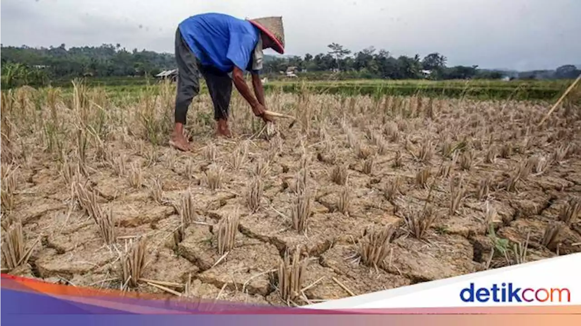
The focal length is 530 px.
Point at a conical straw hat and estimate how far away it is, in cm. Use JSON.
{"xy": [272, 31], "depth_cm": 376.5}
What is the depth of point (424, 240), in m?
2.89
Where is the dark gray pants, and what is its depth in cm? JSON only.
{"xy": [193, 82], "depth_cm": 437.9}
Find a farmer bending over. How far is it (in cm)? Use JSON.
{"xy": [219, 60], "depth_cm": 434.0}
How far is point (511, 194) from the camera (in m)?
3.20
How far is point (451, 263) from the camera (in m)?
2.72
